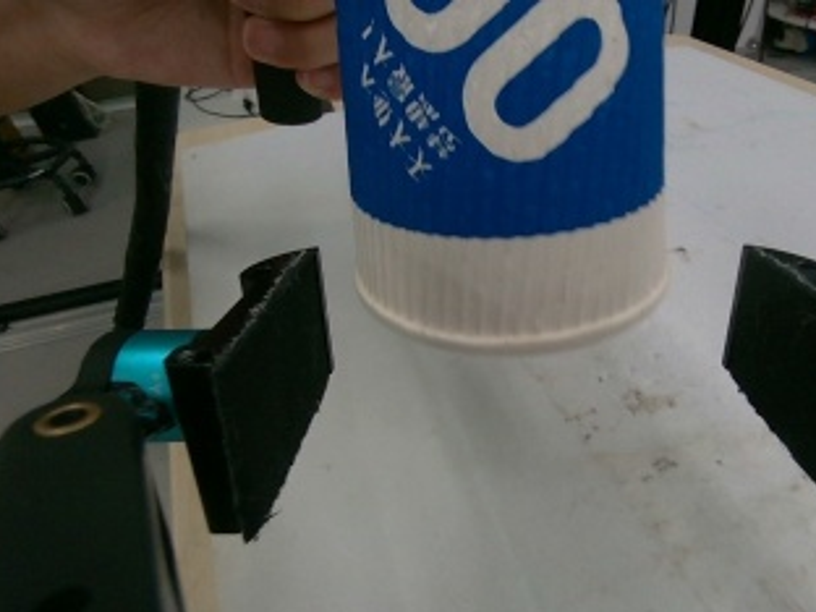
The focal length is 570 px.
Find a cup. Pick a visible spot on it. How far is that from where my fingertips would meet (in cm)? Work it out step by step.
Where the fingertips would meet: pixel (529, 346), depth ≈ 11.2 cm
Cup: pixel (506, 90), depth ≈ 9.4 cm
Forward = object depth − fingertip depth = 9.4 − 11.2 = -1.8 cm
Right of the fingertips ≈ -0.5 cm
Down from the fingertips ≈ -4.4 cm
Distance = √(forward² + right² + down²) = √((-1.8)² + (-0.5)² + (-4.4)²) = 4.8 cm
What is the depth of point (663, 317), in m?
0.28
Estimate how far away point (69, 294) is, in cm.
142.6
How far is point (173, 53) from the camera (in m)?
0.22
